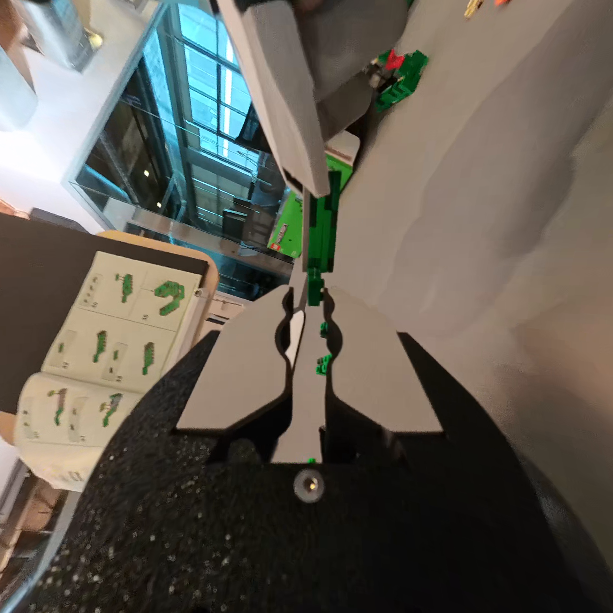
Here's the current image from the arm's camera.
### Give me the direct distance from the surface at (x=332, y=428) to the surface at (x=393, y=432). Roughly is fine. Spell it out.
Two centimetres

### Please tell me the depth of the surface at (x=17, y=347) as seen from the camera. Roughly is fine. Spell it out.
Thirty-eight centimetres

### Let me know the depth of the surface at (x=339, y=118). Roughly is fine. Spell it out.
Thirteen centimetres

